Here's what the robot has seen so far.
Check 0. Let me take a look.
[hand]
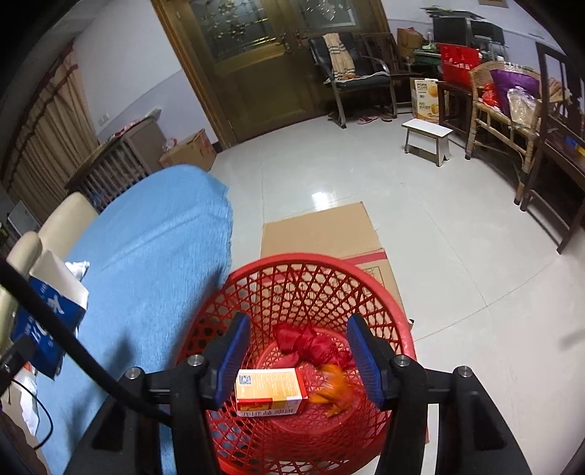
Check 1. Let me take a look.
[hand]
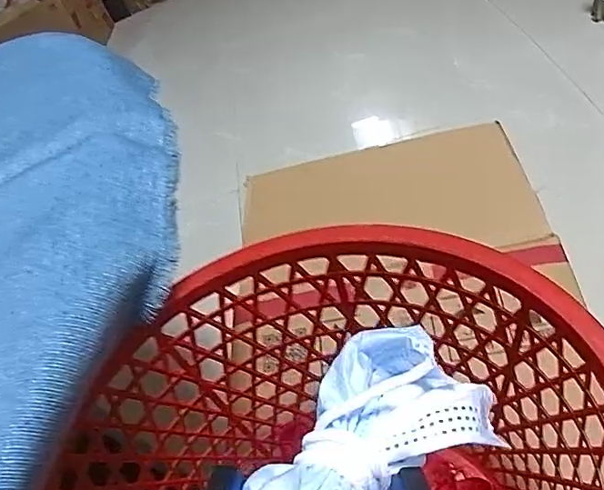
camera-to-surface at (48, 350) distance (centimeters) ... 18.1
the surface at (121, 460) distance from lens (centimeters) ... 23.0
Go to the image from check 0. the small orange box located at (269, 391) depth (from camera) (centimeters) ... 21.7
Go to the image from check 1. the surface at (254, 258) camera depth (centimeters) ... 24.0
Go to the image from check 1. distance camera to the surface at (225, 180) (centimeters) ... 127.9
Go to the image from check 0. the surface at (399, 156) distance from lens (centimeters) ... 128.7
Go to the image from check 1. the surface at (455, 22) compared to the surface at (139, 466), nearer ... surface at (139, 466)
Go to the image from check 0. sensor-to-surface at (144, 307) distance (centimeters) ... 20.1
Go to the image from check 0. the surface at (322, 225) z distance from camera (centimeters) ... 44.4
